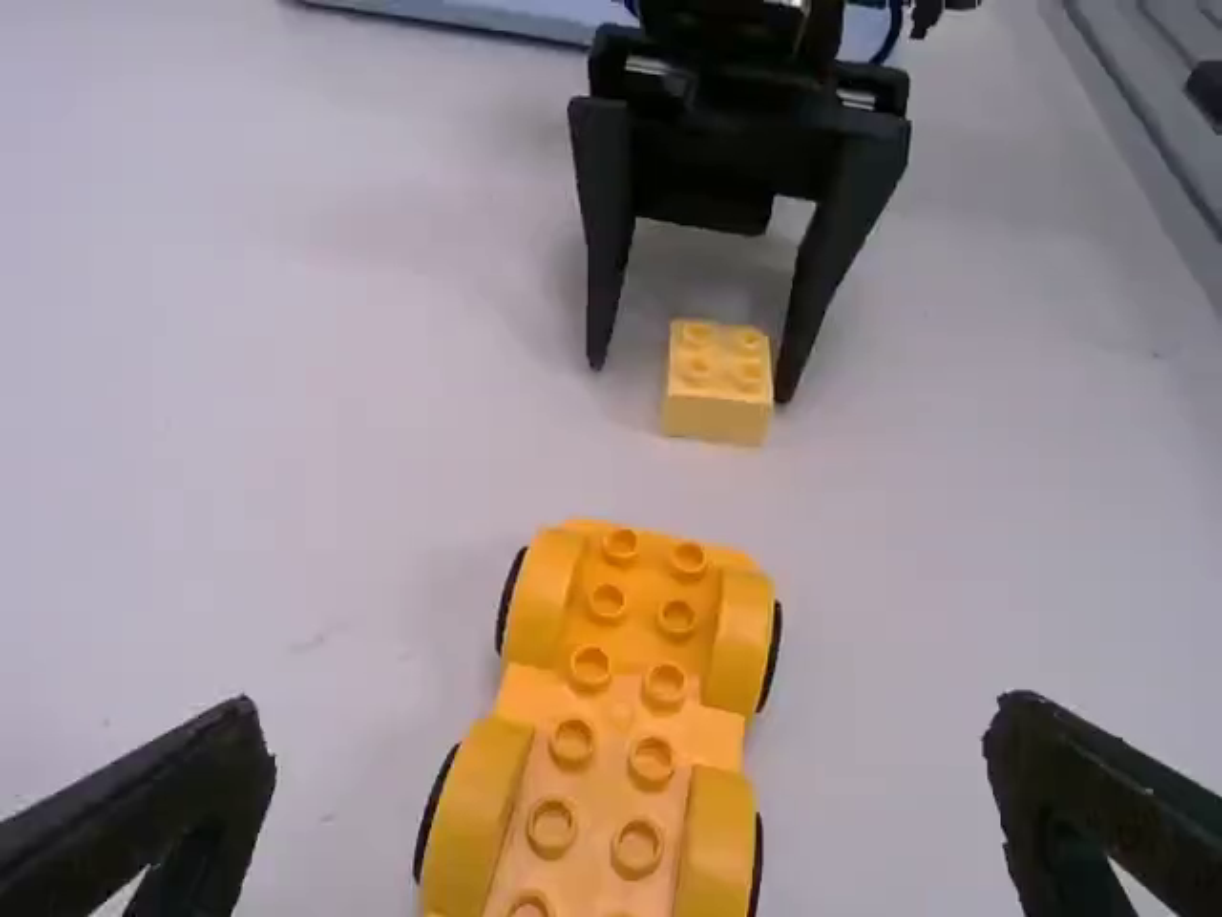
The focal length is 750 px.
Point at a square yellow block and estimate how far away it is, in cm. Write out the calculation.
Position in the image: (718, 367)
Edge pixels: (670, 377), (772, 387)
Size in the image = √((772 - 670)² + (387 - 377)²) = 102 px
Actual size ≈ 3.1 cm
Distance from the camera = focal length × actual size / size in the image = 750 × 3.1 / 102 = 22.8 cm
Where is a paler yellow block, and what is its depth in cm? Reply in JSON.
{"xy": [596, 801], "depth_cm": 13.9}
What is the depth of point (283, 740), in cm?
16.3
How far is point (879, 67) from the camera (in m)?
0.232
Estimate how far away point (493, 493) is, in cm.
21.3
